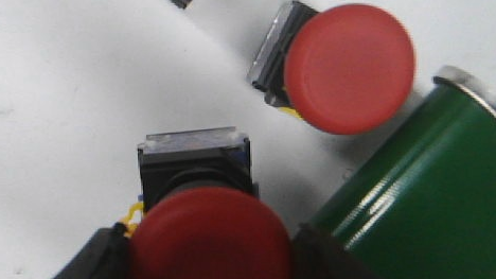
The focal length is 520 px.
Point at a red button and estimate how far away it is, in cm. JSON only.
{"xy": [211, 248], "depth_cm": 11.8}
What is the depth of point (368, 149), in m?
0.240
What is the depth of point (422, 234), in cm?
17.2
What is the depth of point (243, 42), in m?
0.224
